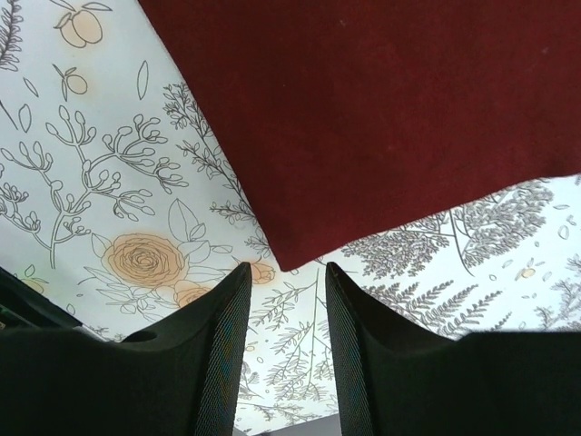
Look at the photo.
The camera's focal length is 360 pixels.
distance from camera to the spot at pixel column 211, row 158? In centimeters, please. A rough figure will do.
I'd estimate 15cm.
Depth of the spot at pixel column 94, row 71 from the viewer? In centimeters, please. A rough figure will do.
Approximately 12cm.
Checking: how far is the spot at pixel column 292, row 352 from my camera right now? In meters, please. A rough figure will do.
0.25m from the camera.
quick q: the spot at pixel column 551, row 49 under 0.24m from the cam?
yes
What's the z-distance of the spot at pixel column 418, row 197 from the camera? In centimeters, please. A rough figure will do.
Estimated at 17cm.
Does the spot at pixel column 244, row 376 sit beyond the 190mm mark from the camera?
yes
